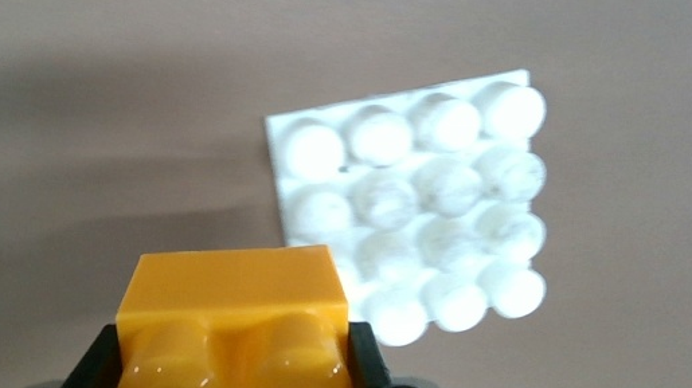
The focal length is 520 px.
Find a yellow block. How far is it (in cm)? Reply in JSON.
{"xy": [223, 326], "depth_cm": 13.6}
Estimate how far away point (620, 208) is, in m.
0.285
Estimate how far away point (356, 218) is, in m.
0.243
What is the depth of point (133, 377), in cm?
12.2
